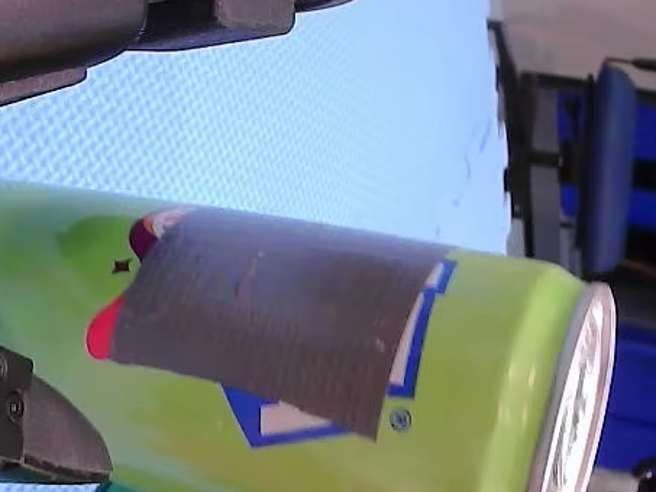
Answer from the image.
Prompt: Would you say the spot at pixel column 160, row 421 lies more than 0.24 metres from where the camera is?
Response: No

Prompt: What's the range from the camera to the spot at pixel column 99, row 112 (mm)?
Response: 257

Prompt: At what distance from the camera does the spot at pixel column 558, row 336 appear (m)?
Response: 0.143

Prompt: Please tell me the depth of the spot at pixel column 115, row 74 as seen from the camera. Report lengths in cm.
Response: 26.1

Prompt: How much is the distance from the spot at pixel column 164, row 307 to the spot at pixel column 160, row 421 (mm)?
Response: 19

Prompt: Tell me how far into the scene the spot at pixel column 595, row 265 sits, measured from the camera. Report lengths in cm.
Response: 204.1

